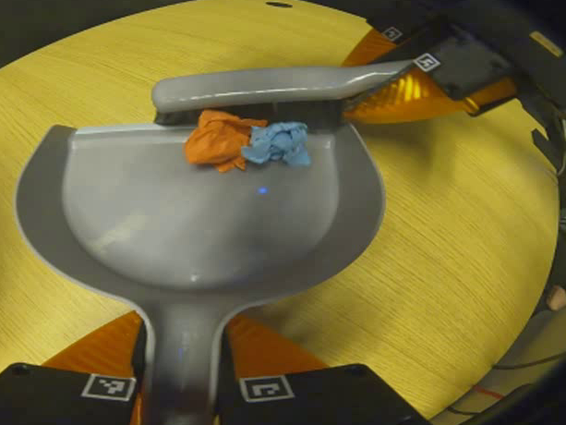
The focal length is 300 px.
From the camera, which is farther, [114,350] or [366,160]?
[366,160]

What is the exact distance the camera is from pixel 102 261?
5.08 inches

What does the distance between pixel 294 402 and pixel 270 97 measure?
165mm

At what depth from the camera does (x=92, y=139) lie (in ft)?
0.503

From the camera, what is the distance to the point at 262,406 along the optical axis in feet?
0.215

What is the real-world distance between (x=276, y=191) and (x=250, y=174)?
20 mm

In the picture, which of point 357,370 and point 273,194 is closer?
point 357,370

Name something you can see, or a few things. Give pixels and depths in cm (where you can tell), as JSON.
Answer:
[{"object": "broom", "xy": [258, 89], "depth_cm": 15.8}, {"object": "orange scrap", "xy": [219, 139], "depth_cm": 16.6}, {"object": "desk", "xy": [456, 245]}, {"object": "dustpan", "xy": [198, 216], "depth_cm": 15.9}]

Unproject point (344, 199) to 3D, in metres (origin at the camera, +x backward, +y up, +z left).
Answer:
(-0.177, 0.009, -0.038)

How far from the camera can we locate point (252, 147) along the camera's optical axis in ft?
0.566

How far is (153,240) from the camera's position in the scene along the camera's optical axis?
0.146 meters

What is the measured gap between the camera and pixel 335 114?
197mm

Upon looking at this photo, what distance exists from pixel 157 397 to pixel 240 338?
0.042 m

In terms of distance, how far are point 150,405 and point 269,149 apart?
16.2 cm

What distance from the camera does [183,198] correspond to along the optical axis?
0.529 feet

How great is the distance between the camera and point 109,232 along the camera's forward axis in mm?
139

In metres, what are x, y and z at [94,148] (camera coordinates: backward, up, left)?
(-0.152, 0.047, 0.114)

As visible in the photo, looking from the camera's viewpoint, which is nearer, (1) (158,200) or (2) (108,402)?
(2) (108,402)
